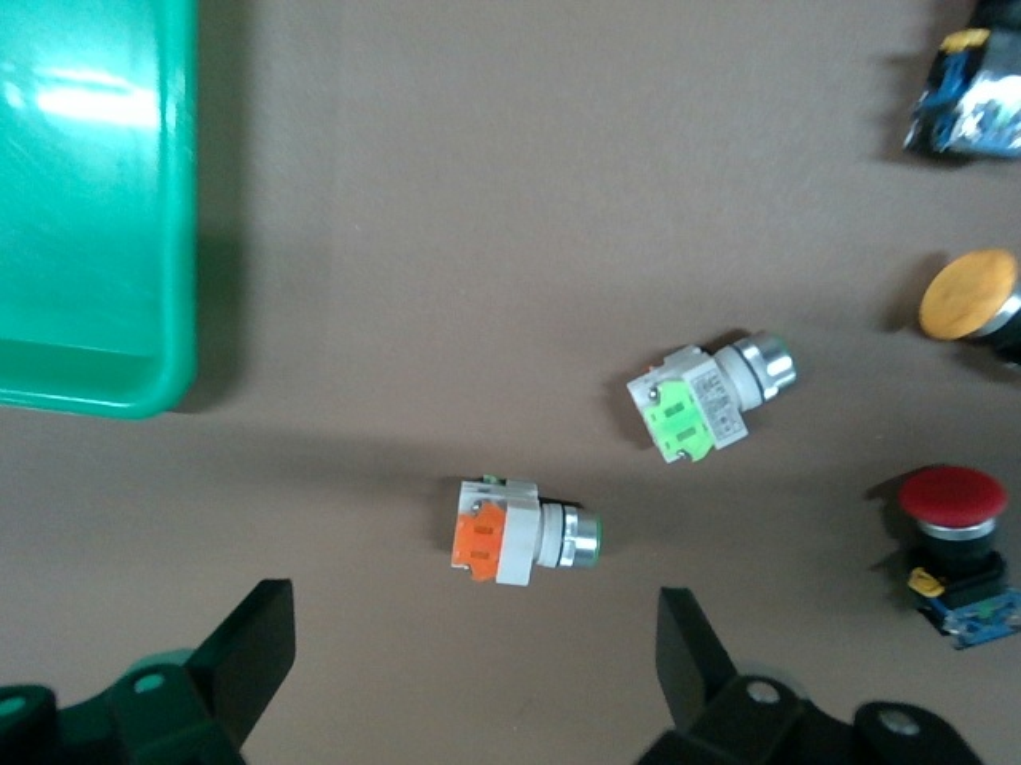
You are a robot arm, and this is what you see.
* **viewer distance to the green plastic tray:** 24.4 centimeters.
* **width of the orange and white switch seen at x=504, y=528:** 4.4 centimeters.
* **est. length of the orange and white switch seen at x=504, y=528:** 6.2 centimeters.
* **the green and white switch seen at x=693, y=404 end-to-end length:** 6.4 centimeters.
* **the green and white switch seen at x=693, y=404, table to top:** 2.9 centimeters.
